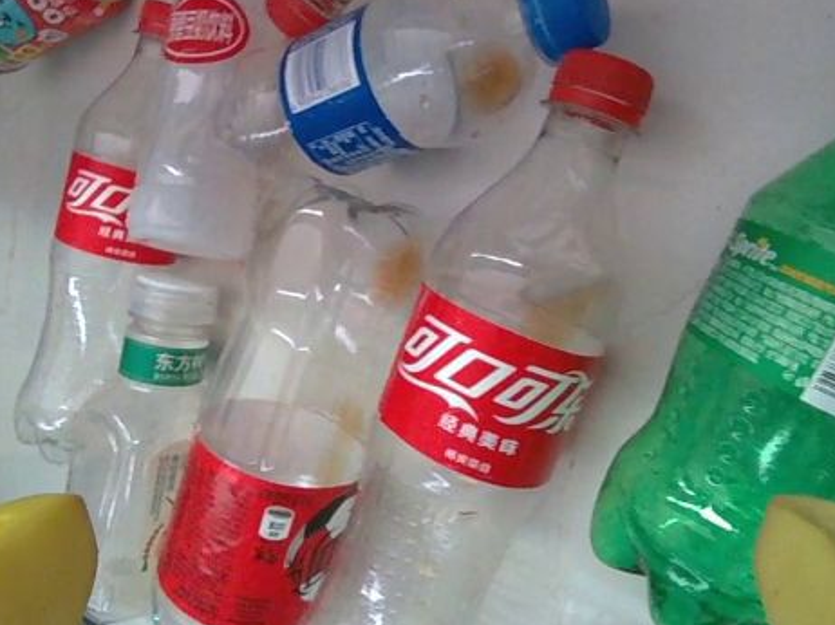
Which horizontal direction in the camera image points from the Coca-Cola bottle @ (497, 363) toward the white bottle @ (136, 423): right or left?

left

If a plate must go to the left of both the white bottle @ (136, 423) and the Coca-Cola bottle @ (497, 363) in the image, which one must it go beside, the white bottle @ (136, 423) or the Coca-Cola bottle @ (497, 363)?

the white bottle

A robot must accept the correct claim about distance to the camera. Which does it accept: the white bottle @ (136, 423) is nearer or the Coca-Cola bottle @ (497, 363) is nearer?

the Coca-Cola bottle is nearer

